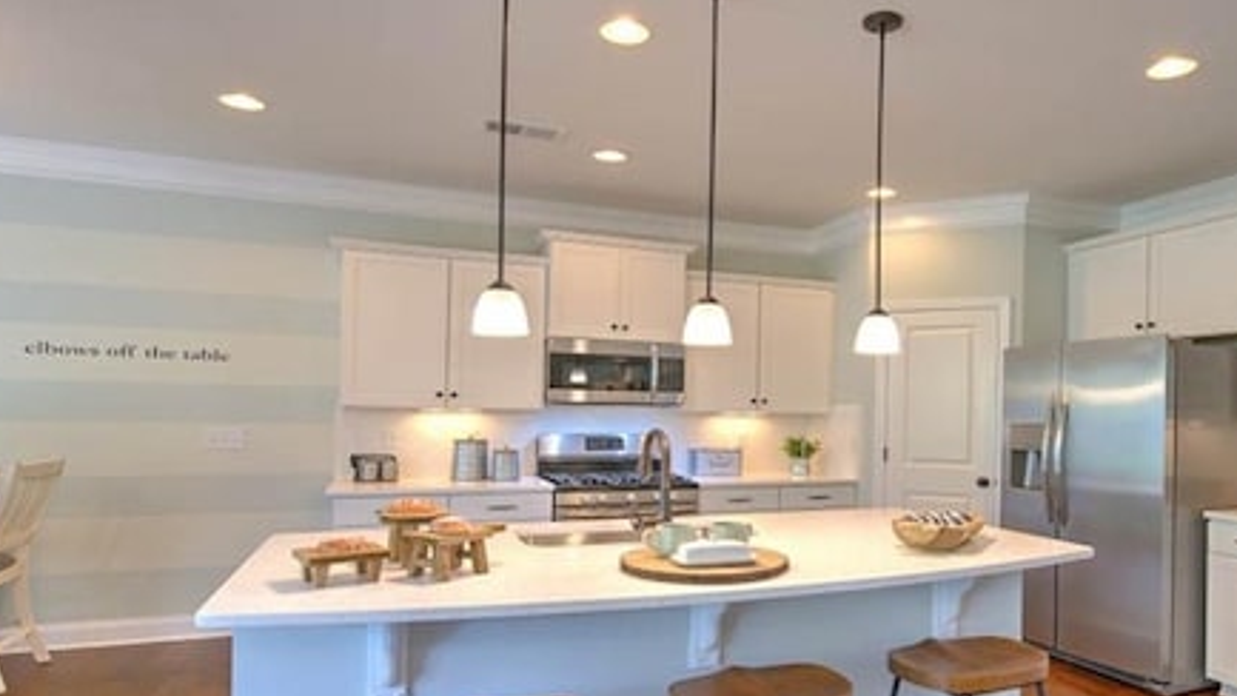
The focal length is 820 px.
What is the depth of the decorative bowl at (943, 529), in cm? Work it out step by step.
Edge pixels: (892, 529), (983, 529)
True size ≈ 28.3 cm
Size in the image = 983 − 892 = 91 px
Distance = focal length × true size / size in the image = 820 × 28.3 / 91 = 255.0 cm
